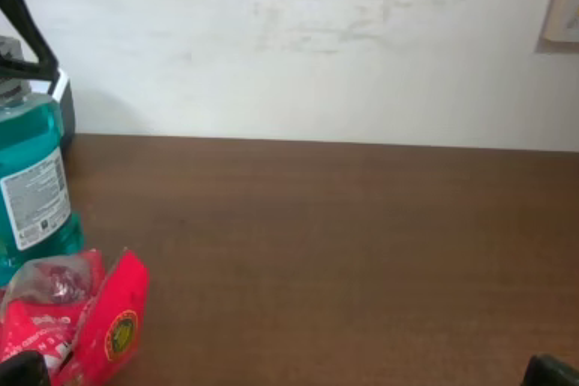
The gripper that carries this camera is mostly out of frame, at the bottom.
Relative to my gripper, is the bottle at 6,139 on the left or the right?
=> Left.
How far back from the lens is the bottle at 6,139?
=> 301 millimeters.
